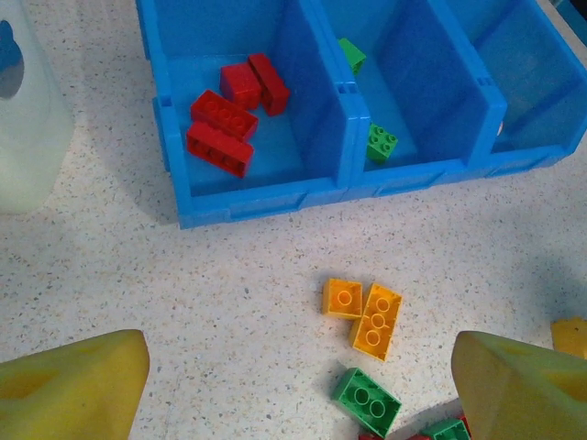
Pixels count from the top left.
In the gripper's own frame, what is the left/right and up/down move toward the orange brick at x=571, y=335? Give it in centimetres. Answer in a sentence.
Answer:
Move 28.0 cm to the right and 19.7 cm down.
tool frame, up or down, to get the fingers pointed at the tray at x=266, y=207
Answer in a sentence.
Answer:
To aim directly at the tray at x=266, y=207, the end effector must shift, in its own frame, down.
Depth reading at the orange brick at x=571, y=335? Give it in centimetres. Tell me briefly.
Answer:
Depth: 36.2 cm.
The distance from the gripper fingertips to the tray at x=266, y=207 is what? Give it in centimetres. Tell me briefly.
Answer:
roughly 23.4 cm
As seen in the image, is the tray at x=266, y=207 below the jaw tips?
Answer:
No.
